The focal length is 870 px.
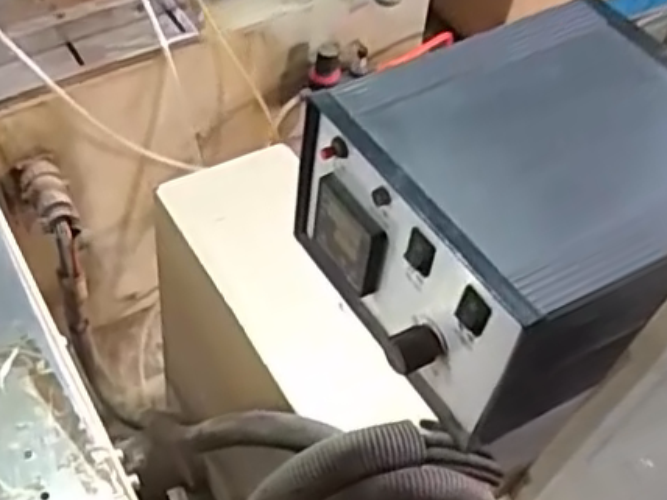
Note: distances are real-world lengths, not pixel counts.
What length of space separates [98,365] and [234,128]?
1.283ft

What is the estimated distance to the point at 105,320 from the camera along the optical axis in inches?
51.06

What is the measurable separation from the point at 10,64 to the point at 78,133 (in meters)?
0.108

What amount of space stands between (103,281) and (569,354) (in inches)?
37.14

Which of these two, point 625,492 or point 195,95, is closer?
point 625,492

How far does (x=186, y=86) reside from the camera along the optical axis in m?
1.071

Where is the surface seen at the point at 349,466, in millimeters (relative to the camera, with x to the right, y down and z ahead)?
(11, 151, 614)

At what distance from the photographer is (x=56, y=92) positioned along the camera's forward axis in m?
0.943

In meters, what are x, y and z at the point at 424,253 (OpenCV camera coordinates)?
(0.040, 0.002, 0.403)

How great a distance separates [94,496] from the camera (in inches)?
19.36

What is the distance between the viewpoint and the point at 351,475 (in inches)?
24.21

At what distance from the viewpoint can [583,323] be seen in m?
0.380

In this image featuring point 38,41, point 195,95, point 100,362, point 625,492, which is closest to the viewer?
point 625,492

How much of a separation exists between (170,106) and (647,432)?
811mm

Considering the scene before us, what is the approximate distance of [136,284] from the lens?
1.290 meters

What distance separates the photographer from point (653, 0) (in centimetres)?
141.7

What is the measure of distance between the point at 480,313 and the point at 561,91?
0.132 metres

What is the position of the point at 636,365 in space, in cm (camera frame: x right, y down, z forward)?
(12.0, 4.7, 37.0)

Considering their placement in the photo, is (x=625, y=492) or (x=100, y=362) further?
(x=100, y=362)

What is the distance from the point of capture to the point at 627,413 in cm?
37.7

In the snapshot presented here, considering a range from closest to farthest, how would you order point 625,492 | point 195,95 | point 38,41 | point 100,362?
point 625,492 → point 38,41 → point 195,95 → point 100,362

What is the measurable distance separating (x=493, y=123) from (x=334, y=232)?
94mm

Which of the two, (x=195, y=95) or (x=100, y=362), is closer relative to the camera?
(x=195, y=95)
